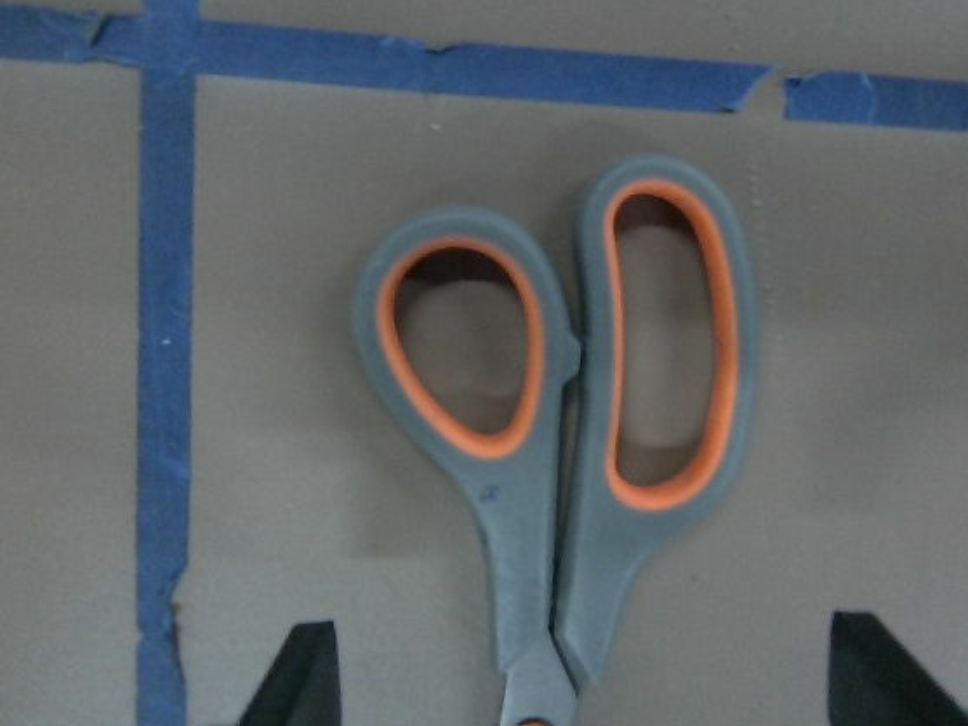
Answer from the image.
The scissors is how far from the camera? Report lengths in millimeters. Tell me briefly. Depth: 165 mm.
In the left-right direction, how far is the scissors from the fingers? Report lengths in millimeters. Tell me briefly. Roughly 5 mm to the left.
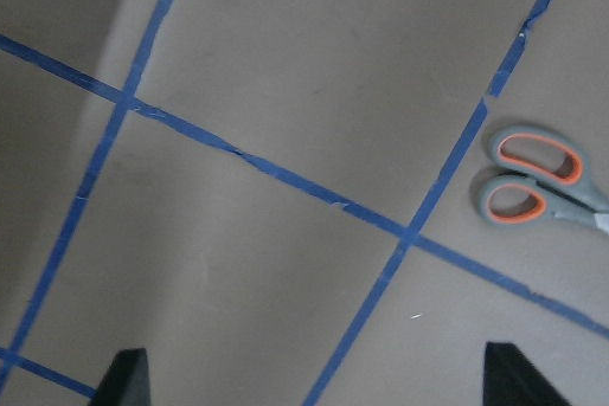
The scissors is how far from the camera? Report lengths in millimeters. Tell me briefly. Depth: 405 mm.
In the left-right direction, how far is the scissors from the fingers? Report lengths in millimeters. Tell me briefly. Roughly 201 mm to the right.
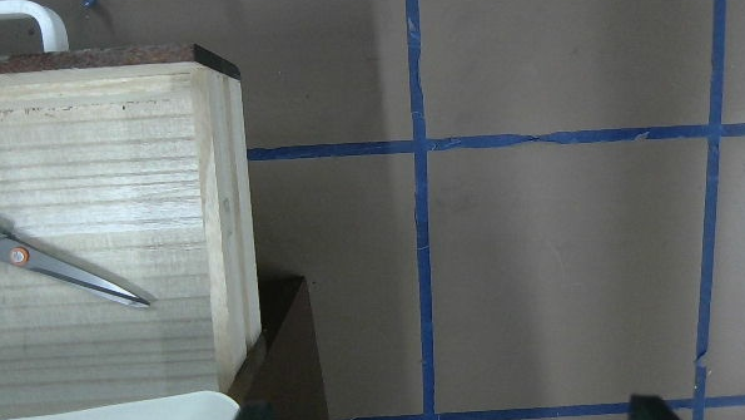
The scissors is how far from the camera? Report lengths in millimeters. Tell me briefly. Depth: 346 mm.
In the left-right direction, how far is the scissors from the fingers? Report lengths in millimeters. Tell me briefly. Roughly 241 mm to the left.
